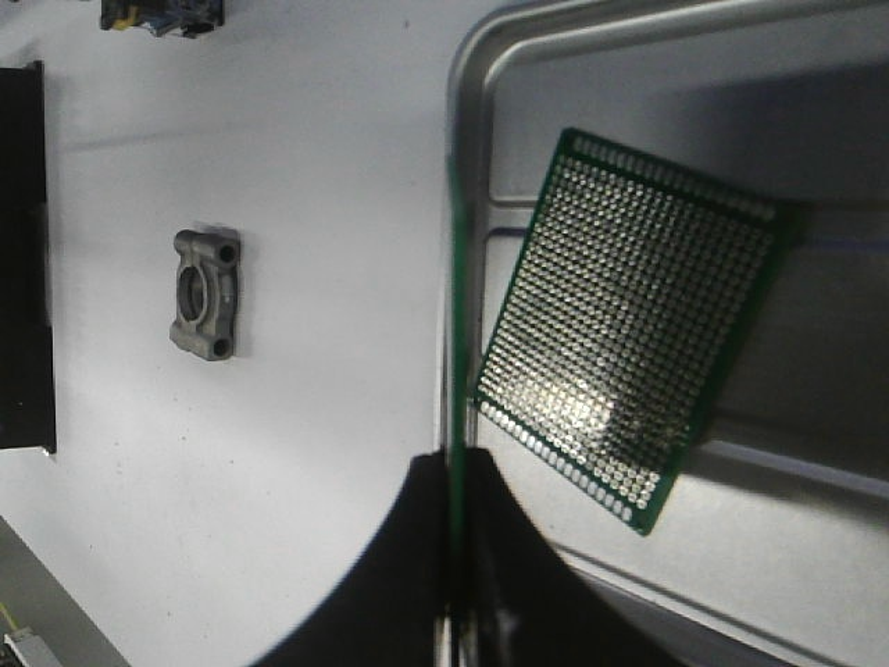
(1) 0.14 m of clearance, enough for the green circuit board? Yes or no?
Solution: yes
